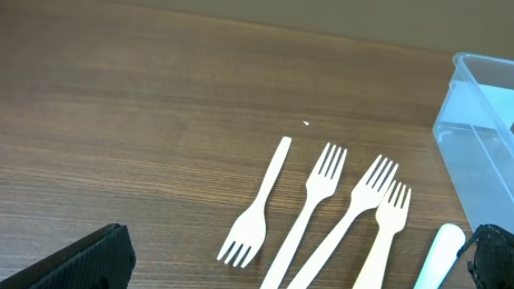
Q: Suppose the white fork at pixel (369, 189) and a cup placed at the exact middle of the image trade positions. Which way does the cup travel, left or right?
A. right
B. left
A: A. right
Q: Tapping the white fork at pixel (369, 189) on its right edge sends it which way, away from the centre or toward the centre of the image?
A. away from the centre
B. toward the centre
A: B. toward the centre
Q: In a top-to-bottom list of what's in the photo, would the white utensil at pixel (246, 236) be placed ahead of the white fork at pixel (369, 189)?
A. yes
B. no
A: B. no
